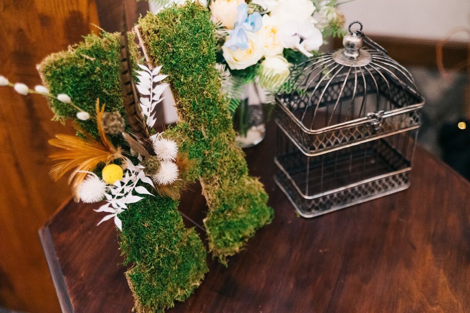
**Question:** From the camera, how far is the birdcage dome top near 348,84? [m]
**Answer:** About 0.891 m.

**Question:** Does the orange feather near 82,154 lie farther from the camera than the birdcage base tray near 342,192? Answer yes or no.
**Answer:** No

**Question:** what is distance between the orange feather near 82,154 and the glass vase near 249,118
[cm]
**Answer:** I'd say 33.3 cm.

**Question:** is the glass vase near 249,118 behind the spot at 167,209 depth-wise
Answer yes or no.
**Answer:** Yes

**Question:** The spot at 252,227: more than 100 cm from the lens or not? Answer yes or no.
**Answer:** No

